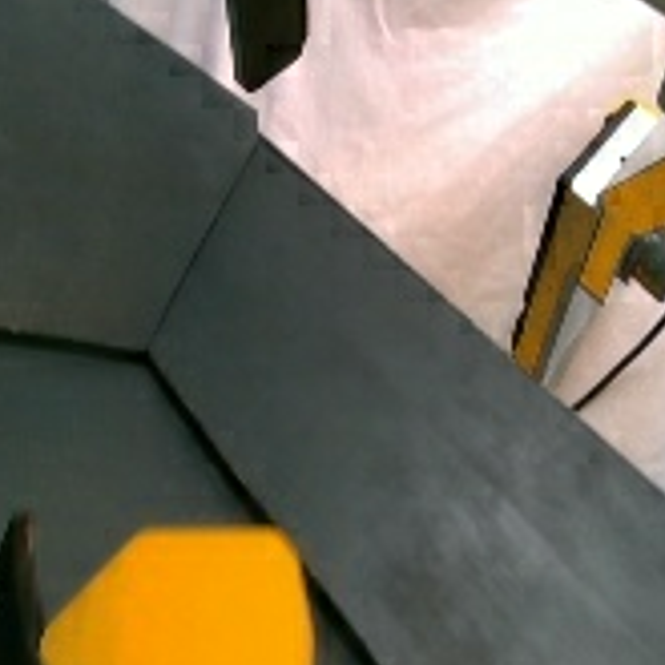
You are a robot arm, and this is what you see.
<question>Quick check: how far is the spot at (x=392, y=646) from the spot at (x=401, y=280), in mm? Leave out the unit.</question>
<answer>228</answer>
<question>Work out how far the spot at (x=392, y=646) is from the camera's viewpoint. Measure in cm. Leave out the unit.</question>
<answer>36.5</answer>
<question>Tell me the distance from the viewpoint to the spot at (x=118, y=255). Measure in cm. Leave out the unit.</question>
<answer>46.9</answer>
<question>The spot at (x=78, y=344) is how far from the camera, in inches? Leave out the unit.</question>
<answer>17.3</answer>
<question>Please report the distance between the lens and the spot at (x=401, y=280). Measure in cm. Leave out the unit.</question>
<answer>51.8</answer>
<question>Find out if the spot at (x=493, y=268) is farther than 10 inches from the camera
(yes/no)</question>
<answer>yes</answer>
